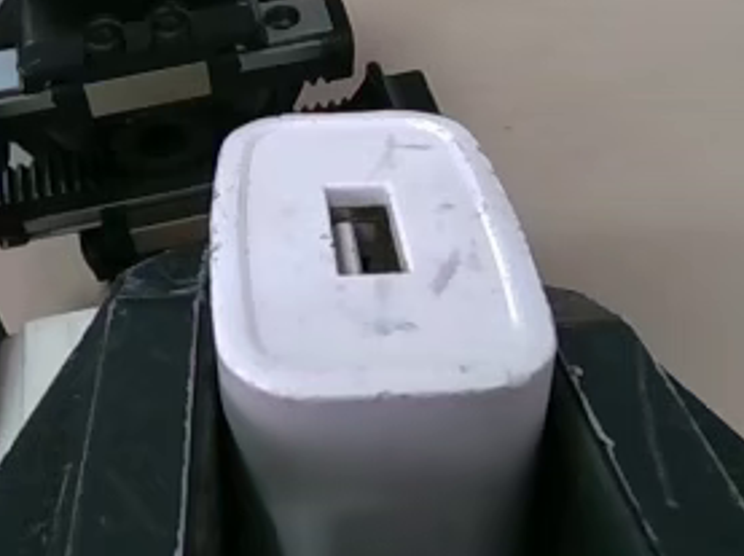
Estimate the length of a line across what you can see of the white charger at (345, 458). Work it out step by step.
Physical span ≈ 1.9 cm
Edges: (242, 461), (532, 453)
Apparent span = √((532 − 242)² + (461 − 453)²) = 290 px
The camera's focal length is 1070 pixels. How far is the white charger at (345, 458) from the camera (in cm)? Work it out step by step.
Depth = focal length × physical span / apparent span = 1070 × 1.9 / 290 = 7.0 cm
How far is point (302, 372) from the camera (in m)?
0.065
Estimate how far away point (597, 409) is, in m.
0.069
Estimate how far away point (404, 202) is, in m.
0.079
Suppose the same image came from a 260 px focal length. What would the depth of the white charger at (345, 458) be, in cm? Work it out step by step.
Depth = focal length × physical span / apparent span = 260 × 1.9 / 290 = 1.7 cm
